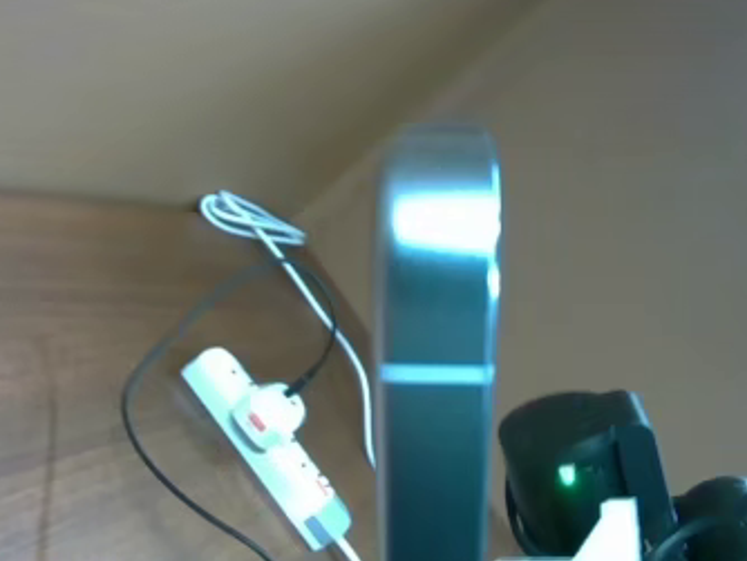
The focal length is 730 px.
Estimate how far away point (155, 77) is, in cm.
59.6
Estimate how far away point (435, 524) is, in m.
0.058
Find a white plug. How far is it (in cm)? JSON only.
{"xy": [267, 414], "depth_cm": 61.8}
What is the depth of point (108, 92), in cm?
57.7
